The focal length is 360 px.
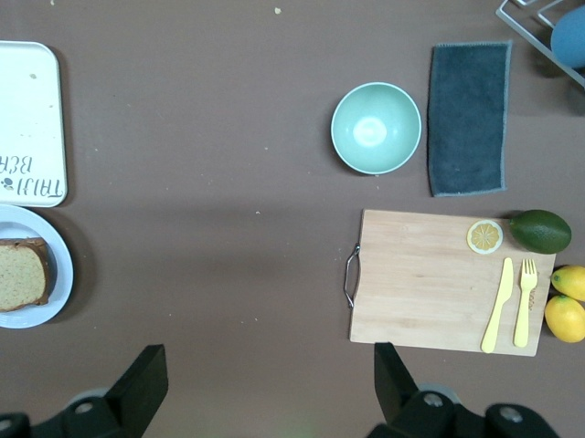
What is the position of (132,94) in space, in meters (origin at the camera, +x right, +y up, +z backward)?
(-0.267, 0.208, -0.578)

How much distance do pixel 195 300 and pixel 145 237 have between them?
141 millimetres

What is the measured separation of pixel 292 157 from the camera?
586 millimetres

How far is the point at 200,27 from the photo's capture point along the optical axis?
0.557 metres

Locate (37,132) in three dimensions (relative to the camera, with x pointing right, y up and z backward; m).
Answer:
(-0.434, 0.148, -0.590)

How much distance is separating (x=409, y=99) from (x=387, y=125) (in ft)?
0.185

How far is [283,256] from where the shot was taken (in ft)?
2.013

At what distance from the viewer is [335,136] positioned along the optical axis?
1.770 feet

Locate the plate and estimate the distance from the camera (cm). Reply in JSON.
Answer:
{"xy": [60, 248], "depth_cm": 59.5}

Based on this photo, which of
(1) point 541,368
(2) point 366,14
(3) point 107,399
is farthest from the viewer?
(1) point 541,368

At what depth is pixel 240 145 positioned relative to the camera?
23.05 inches

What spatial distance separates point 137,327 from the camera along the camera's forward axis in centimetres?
64.4

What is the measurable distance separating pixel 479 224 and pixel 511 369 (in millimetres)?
279

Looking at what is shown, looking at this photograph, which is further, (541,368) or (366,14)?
(541,368)

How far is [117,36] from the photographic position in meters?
0.564

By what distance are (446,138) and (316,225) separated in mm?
255

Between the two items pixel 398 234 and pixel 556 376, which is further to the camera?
pixel 556 376

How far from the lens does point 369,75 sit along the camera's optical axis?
1.842ft
